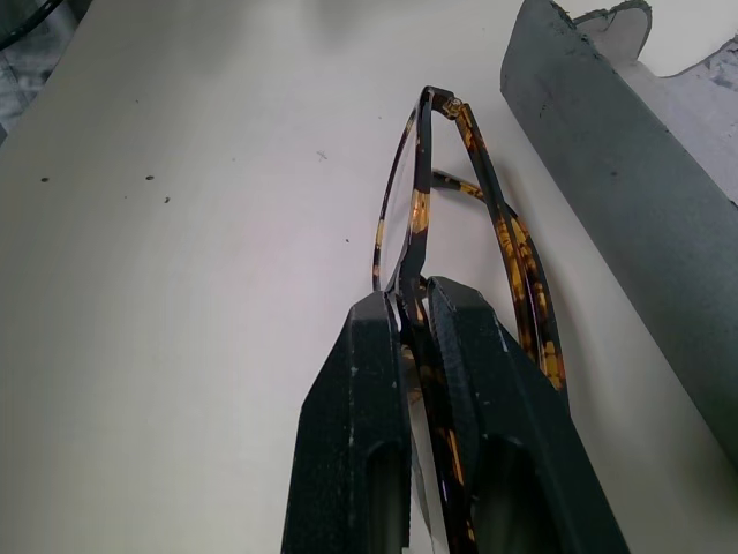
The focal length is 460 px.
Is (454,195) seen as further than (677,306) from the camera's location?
Yes

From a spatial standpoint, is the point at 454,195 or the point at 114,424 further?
the point at 454,195

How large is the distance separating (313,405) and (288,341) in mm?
61

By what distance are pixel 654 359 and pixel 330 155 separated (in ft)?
0.391

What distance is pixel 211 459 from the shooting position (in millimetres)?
110

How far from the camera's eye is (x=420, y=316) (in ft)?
0.294

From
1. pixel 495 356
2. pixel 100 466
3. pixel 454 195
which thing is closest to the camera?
pixel 495 356

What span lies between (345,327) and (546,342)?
4.0 cm

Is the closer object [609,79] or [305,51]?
[609,79]

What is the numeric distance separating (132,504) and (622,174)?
0.147 meters

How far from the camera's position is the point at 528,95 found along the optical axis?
152mm

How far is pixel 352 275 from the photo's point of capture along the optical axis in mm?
137

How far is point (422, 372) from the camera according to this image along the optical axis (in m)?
0.081

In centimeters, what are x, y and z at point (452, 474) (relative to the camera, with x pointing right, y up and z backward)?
(1.4, -3.1, -7.1)

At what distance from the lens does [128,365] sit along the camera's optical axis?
12.4 centimetres

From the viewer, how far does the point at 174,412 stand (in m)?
0.116

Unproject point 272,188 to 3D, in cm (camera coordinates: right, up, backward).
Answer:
(-3.2, 3.0, -15.7)

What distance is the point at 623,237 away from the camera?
124 mm

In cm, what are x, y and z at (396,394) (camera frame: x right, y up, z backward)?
(0.4, -1.7, -6.5)

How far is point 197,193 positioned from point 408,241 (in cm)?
8.8

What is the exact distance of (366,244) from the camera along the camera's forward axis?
0.143 m

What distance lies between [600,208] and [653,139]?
26mm

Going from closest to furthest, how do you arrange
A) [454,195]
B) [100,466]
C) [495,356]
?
[495,356] → [100,466] → [454,195]
